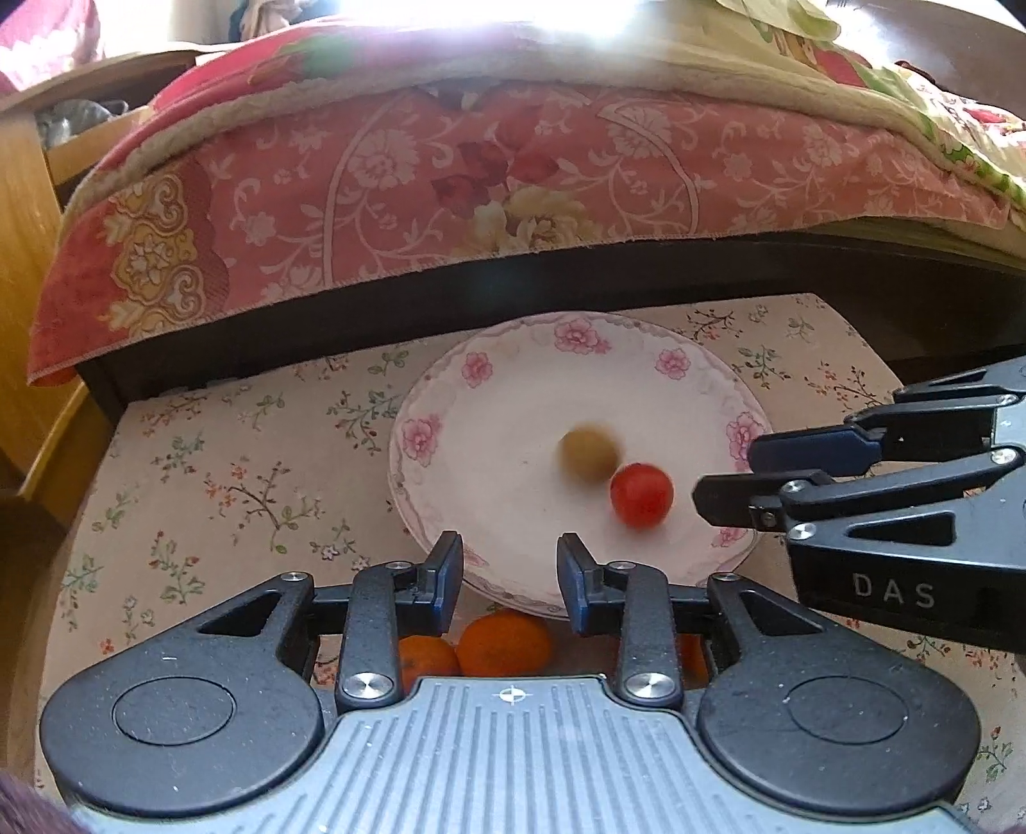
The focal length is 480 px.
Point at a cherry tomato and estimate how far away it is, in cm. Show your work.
Location: (639, 491)
Edge pixels: (642, 463), (642, 528)
Span in pixels = 528 - 463 = 65 px
Real span ~ 2.8 cm
Distance = focal length * real span / span in pixels = 480 * 2.8 / 65 = 20.7 cm
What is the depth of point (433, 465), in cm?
22.6
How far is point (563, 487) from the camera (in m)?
0.229
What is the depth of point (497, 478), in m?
0.232
